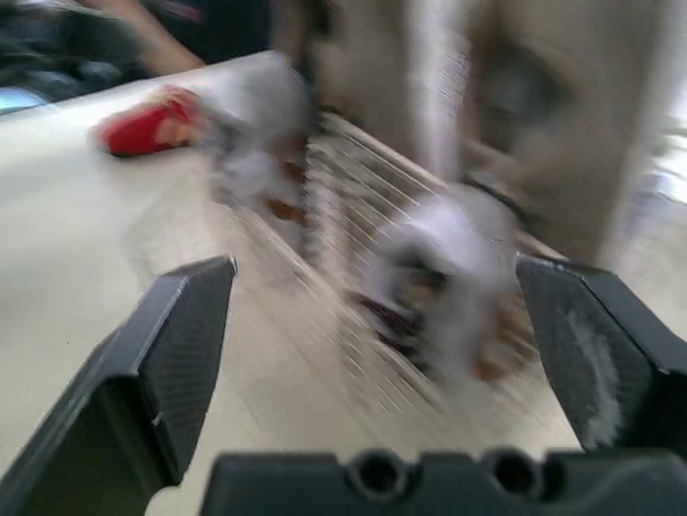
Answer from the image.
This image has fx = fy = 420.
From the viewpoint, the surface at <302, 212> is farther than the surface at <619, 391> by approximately twenty-two centimetres.
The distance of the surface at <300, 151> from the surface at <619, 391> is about twenty-two centimetres.
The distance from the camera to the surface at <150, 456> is seven centimetres.
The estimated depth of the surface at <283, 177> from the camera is twenty-six centimetres.
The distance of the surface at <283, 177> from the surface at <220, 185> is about four centimetres.
